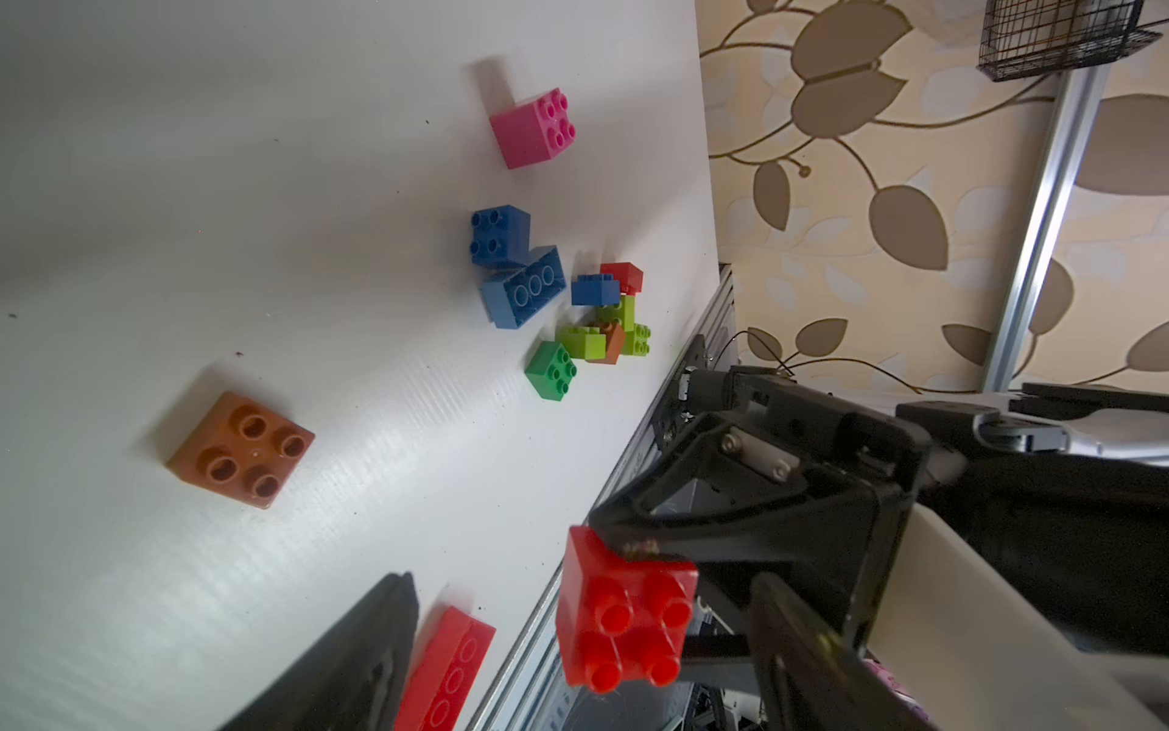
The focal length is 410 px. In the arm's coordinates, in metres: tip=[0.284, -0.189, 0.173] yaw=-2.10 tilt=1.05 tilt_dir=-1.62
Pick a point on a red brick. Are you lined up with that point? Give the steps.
Red brick: at (626, 620)
Going straight down, the gripper lands at: (284, 473)
Offset right in the picture: about 0.019 m
Offset up in the picture: about -0.016 m
Picture right, in the arm's axes = (cos(yaw), sin(yaw)) = (cos(-2.10), sin(-2.10)) = (-0.505, -0.863)
Picture up, in the arm's axes = (-sin(yaw), cos(yaw)) = (0.863, -0.505)
Move = offset right * picture right + offset up * picture up = 0.019 * (-0.505, -0.863) + (-0.016) * (0.863, -0.505) = (-0.023, -0.008) m
Goal = tip + move = (0.284, -0.189) + (-0.023, -0.008) = (0.261, -0.197) m
Length of the move = sqrt((-0.023)^2 + (-0.008)^2) = 0.024 m
Lined up (within 0.02 m)? 0.024 >= 0.02, so no
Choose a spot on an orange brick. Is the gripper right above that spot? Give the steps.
Orange brick: at (240, 449)
Going straight down, the gripper lands at: (284, 473)
Offset right in the picture: about -0.020 m
Offset up in the picture: about 0.017 m
Picture right, in the arm's axes = (cos(yaw), sin(yaw)) = (cos(-2.10), sin(-2.10)) = (-0.505, -0.863)
Picture up, in the arm's axes = (-sin(yaw), cos(yaw)) = (0.863, -0.505)
Move = offset right * picture right + offset up * picture up = -0.020 * (-0.505, -0.863) + 0.017 * (0.863, -0.505) = (0.025, 0.009) m
Goal = tip + move = (0.284, -0.189) + (0.025, 0.009) = (0.309, -0.180) m
Length of the move = sqrt(0.025^2 + 0.009^2) = 0.027 m
Lined up (within 0.02 m)? 0.027 >= 0.02, so no
